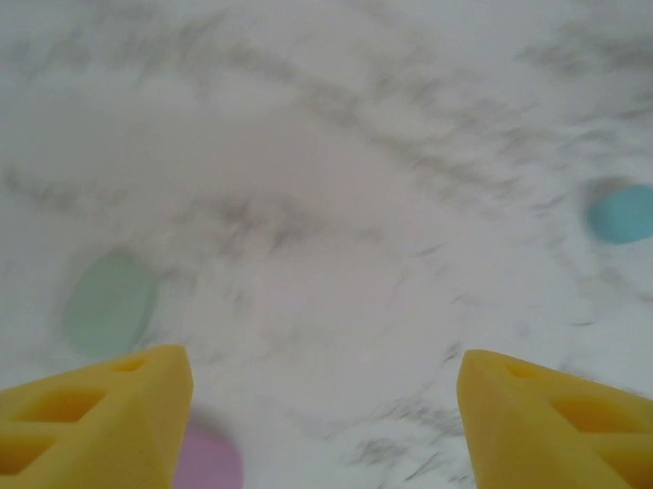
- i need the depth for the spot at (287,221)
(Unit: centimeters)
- The depth is 28.7 centimeters.
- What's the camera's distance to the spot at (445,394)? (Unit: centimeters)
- The spot at (445,394) sits about 27.3 centimeters away.
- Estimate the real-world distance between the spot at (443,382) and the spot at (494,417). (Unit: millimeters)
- About 212 millimeters apart.
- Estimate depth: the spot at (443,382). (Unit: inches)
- Approximately 10.8 inches.
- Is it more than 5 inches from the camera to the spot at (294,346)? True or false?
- true
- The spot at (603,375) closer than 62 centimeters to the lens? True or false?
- true
